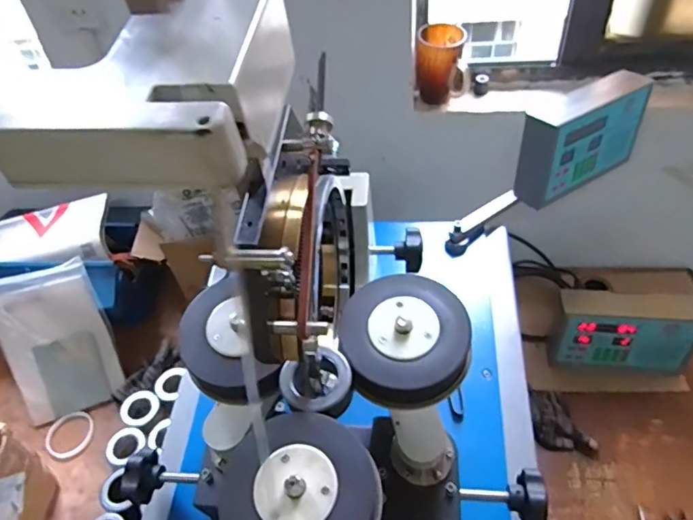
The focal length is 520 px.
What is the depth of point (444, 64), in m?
0.89
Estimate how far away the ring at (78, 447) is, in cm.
96.1
